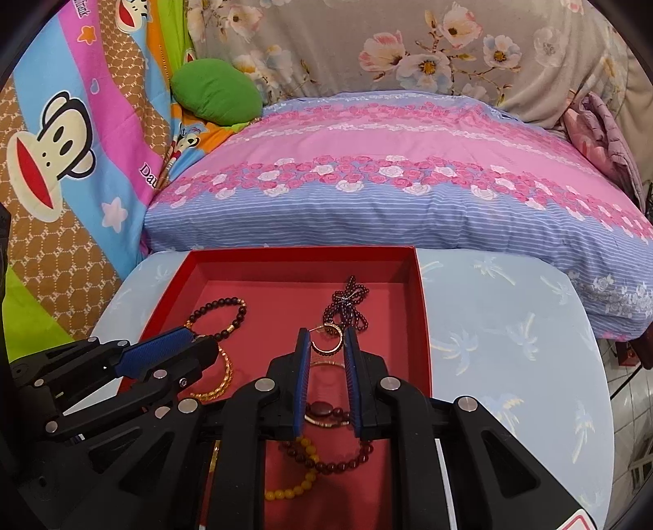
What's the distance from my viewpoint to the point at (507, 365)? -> 16.9 cm
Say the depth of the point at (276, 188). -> 35.2 cm
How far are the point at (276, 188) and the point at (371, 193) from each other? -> 14.1 cm
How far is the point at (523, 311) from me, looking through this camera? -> 20.0 cm
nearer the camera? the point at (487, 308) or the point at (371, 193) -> the point at (487, 308)
